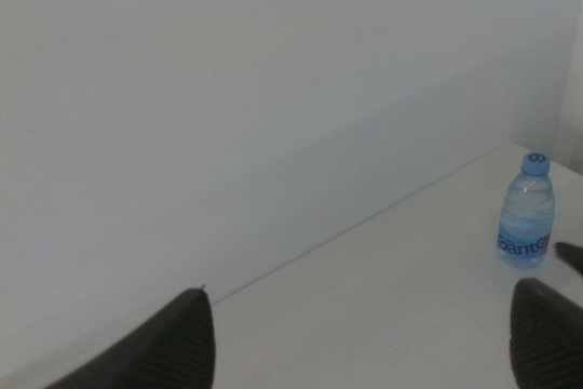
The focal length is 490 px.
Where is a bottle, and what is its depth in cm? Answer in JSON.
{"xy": [526, 220], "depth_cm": 61.3}
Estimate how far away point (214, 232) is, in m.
0.612
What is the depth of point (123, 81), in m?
0.461
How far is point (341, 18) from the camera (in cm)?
56.9
